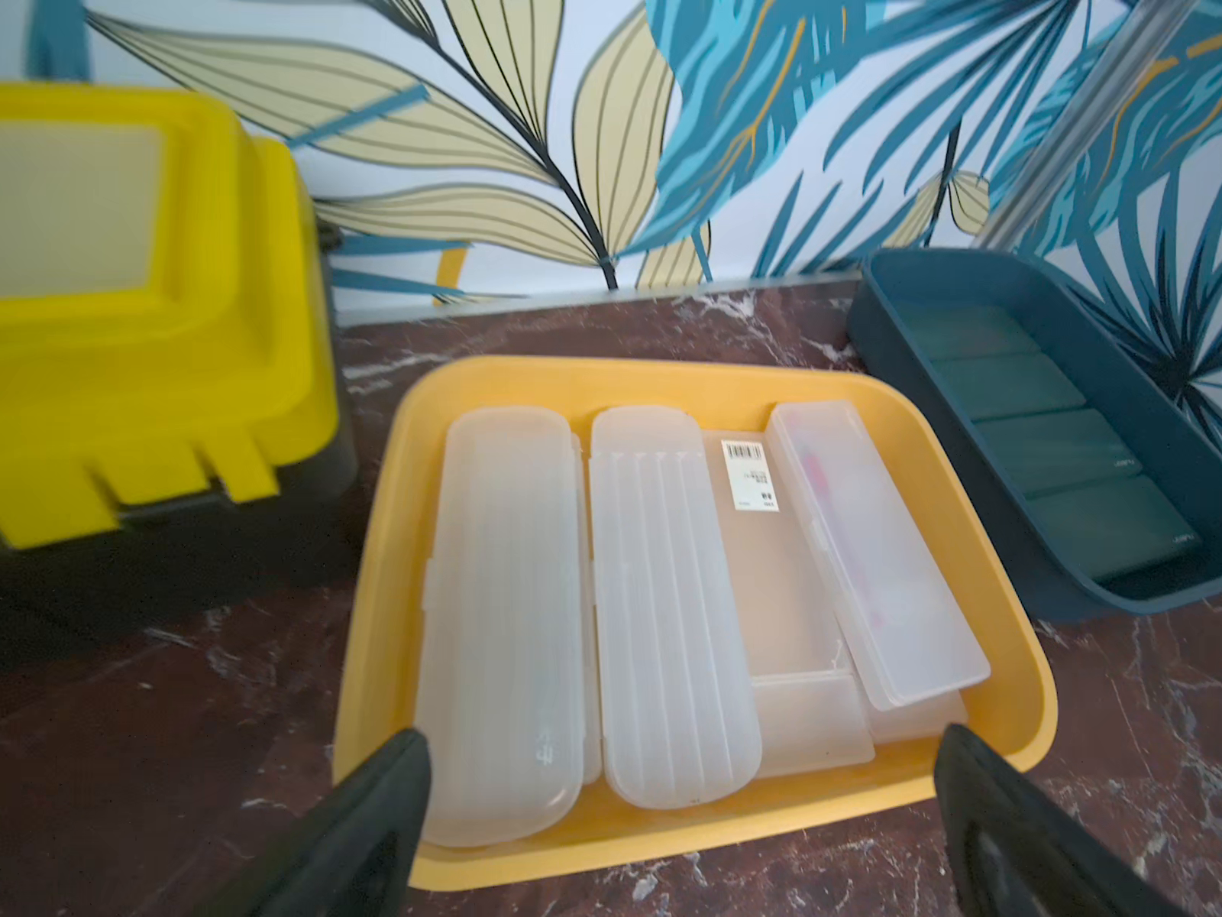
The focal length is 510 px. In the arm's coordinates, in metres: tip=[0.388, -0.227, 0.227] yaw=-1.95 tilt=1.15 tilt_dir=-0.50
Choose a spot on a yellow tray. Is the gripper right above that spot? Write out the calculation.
Yellow tray: pixel (607, 832)
Where the gripper would land: (585, 827)
Error right in the image ≈ 0.009 m
Error up in the image ≈ -0.002 m
Image right, in the arm's axes = (cos(yaw), sin(yaw)) = (cos(-1.95), sin(-1.95)) = (-0.370, -0.929)
Image up, in the arm's axes = (-sin(yaw), cos(yaw)) = (0.929, -0.370)
Move = error right * image right + error up * image up = 0.009 * (-0.370, -0.929) + (-0.002) * (0.929, -0.370) = (-0.005, -0.008) m
New position = tip + move = (0.388, -0.227) + (-0.005, -0.008) = (0.383, -0.235) m
Distance to move = sqrt((-0.005)^2 + (-0.008)^2) = 0.009 m
Lined up (within 0.02 m)? 0.009 < 0.02, so yes
